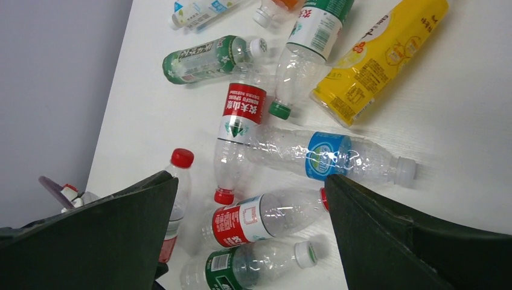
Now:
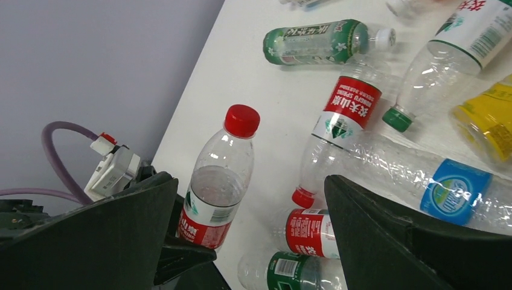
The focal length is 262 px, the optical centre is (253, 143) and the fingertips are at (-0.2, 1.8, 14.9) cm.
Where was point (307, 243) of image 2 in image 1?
[232, 233]
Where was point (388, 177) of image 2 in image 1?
[279, 158]
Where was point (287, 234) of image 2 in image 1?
[214, 232]
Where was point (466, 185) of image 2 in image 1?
[329, 148]
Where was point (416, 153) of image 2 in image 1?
[296, 133]
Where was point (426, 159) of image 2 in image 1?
[303, 136]
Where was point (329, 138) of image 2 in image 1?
[231, 138]
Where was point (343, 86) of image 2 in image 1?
[232, 92]
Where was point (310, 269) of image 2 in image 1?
[240, 256]
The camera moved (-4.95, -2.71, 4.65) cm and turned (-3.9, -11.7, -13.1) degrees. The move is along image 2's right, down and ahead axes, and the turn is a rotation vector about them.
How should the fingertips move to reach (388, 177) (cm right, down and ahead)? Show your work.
Match in image 1: (279, 158)
Lens distortion: small
Corrected for the turn = (279, 158) rotated by (3.9, 11.7, 13.1) degrees = (332, 152)
Parallax in x = 332 - 388 = -56 px
Pixels from centre = 332 - 253 = 79 px
Depth = (focal length * move right - pixels from centre * move ahead) / parallax = (262 * (-4.95) - 79 * 4.65) / (-56) = (-1296.9 - 367.35) / (-56) = -1664.25 / (-56) = 29.7 cm
Right of the camera = (x - centre x) * depth / focal length = (388 - 253) * 29.7 / 262 = 15.3 cm
Down from the camera = (y - centre y) * depth / focal length = (177 - 143) * 29.7 / 262 = 3.9 cm
From the fingertips = (right, down, depth) - fingertips = (15.3, 3.9, 29.7) - (-0.2, 1.8, 14.9) = (15.5, 2.1, 14.8) cm
If I closed now, would that point be between the fingertips? no
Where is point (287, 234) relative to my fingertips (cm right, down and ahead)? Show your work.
Match in image 1: (214, 232)
Lens distortion: small
Corrected for the turn = (214, 232) rotated by (3.9, 11.7, 13.1) degrees = (251, 207)
Parallax in x = 251 - 287 = -36 px
Pixels from centre = 251 - 253 = -2 px
Depth = (focal length * move right - pixels from centre * move ahead) / parallax = (262 * (-4.95) - (-2) * 4.65) / (-36) = (-1296.9 - (-9.3)) / (-36) = -1287.6 / (-36) = 35.8 cm
Right of the camera = (x - centre x) * depth / focal length = (287 - 253) * 35.8 / 262 = 4.6 cm
Down from the camera = (y - centre y) * depth / focal length = (234 - 143) * 35.8 / 262 = 12.4 cm
From the fingertips = (right, down, depth) - fingertips = (4.6, 12.4, 35.8) - (-0.2, 1.8, 14.9) = (4.8, 10.6, 20.9) cm
If I closed now, would that point be between the fingertips? no
